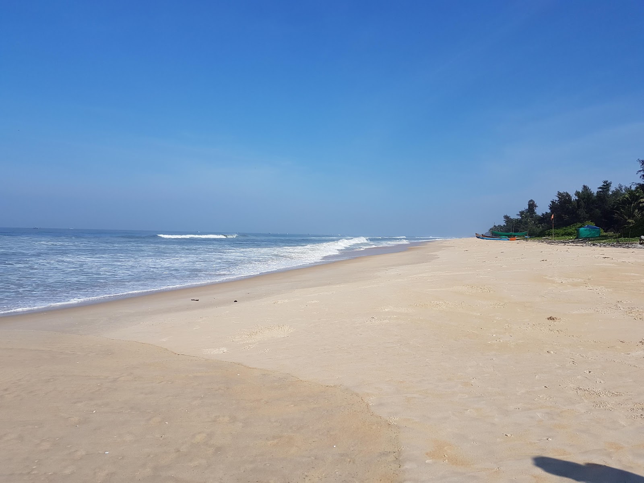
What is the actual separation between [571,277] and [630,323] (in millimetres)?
5456

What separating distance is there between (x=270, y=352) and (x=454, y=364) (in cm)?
274

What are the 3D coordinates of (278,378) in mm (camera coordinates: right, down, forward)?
(-571, 1790, 4793)

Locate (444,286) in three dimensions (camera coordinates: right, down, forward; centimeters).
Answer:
(354, 130, 1057)

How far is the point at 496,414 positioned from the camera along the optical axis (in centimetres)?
367

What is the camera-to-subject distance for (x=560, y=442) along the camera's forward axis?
3154 mm

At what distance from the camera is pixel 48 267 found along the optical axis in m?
17.9

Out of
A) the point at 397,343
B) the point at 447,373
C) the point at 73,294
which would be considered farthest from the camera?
the point at 73,294

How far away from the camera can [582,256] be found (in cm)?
1823

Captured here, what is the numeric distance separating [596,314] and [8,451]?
893 centimetres

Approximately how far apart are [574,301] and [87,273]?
18203mm

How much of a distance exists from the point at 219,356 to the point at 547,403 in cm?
437

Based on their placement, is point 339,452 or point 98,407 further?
point 98,407

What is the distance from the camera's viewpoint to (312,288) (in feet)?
39.3

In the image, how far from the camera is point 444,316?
7367 mm

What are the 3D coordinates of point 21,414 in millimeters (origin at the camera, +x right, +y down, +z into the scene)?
(-3160, 1825, 3863)

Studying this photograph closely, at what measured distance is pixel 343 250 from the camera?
41281 millimetres

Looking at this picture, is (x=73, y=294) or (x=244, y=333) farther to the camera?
(x=73, y=294)

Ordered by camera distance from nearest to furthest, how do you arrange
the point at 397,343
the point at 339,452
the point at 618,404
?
the point at 339,452
the point at 618,404
the point at 397,343

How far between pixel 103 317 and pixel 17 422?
18.2 feet

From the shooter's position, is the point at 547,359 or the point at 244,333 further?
the point at 244,333

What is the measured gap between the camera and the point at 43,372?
201 inches

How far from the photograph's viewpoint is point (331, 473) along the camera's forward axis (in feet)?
9.46
